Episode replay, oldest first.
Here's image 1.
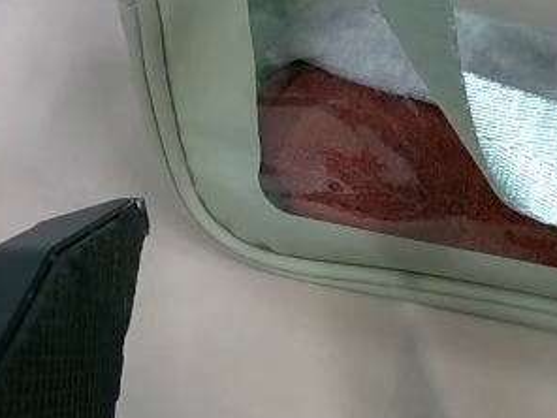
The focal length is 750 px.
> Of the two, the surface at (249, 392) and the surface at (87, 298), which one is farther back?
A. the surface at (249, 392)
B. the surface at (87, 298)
A
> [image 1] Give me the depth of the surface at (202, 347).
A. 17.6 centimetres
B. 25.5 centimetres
A
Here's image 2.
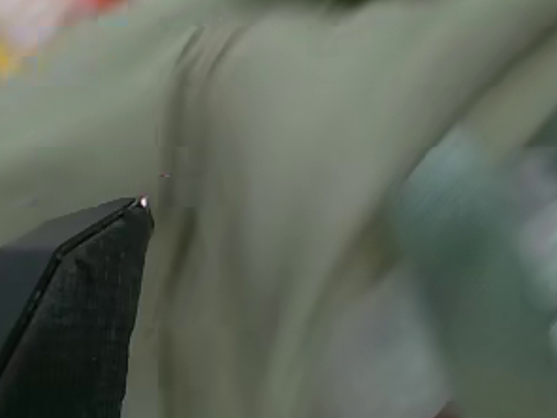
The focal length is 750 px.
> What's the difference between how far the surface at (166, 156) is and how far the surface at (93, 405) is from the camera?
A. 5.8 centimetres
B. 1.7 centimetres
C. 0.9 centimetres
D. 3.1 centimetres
D
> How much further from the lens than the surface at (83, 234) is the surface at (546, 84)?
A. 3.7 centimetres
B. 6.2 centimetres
A
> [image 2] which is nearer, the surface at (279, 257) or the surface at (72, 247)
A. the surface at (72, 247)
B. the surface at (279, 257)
A
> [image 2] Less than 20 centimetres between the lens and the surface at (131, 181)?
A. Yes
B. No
A
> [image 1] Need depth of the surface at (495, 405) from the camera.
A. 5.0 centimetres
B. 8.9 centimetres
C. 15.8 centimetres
C
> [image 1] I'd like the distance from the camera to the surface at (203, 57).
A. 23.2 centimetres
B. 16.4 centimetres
B
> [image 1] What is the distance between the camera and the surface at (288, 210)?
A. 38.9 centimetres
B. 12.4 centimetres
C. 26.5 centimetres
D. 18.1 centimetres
D
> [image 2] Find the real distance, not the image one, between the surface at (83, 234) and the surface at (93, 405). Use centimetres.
1.9 centimetres
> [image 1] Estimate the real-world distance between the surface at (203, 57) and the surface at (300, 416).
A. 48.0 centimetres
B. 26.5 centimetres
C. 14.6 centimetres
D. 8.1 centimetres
D
